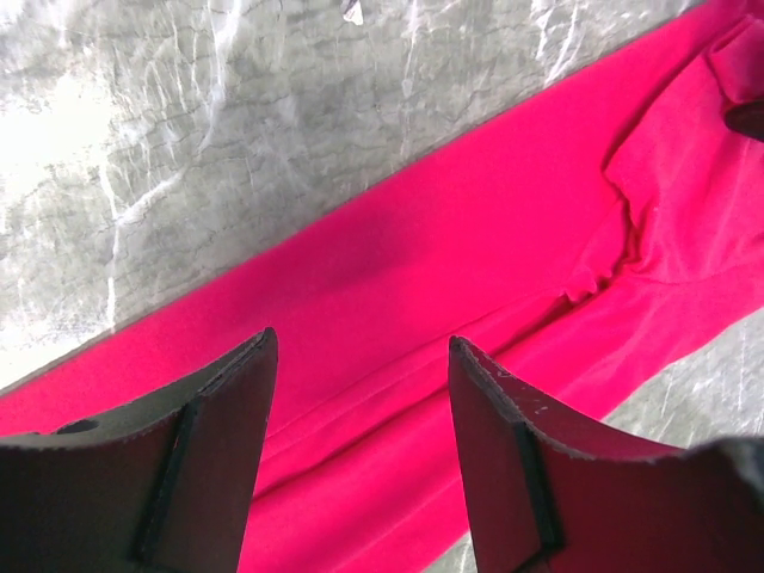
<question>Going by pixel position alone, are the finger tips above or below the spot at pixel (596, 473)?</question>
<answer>The finger tips appear above the spot at pixel (596, 473) in the shot.</answer>
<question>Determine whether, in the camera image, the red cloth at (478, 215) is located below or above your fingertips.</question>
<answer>In the camera image, the red cloth at (478, 215) is above the fingertips.</answer>
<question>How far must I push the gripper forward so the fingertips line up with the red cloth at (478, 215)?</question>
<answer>Something like 0.093 metres.</answer>
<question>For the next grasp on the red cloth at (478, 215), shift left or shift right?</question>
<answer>Right, no doubt.</answer>
